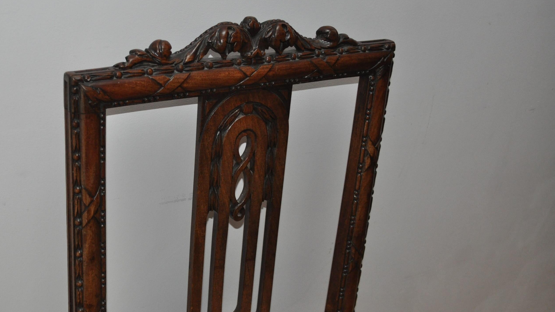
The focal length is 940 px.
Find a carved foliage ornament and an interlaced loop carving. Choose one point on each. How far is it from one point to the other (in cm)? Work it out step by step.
Carved foliage ornament: at (239, 42), depth ≈ 119.5 cm
Interlaced loop carving: at (243, 171), depth ≈ 127.9 cm
Gap in the image plane ≈ 16.2 cm
Depth gap = 127.9 - 119.5 = 8.4 cm
Distance = sqrt(gap in the image plane^2 + depth gap^2) = sqrt(16.2^2 + 8.4^2) = 18.2 cm
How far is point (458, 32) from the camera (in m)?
1.463
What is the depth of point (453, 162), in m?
1.600
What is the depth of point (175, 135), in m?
1.286
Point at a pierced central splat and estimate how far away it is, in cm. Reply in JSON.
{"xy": [218, 182], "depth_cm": 126.2}
